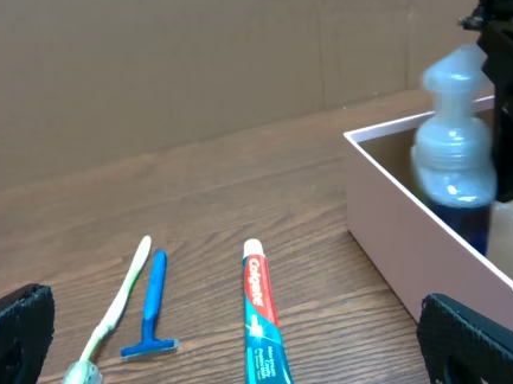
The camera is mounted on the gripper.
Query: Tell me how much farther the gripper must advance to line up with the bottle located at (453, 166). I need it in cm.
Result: 16.1 cm
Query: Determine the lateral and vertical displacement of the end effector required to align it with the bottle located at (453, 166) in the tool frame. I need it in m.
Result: right: 0.147 m; down: 0.037 m
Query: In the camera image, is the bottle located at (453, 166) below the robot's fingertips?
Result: no
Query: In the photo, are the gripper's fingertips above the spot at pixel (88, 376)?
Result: yes
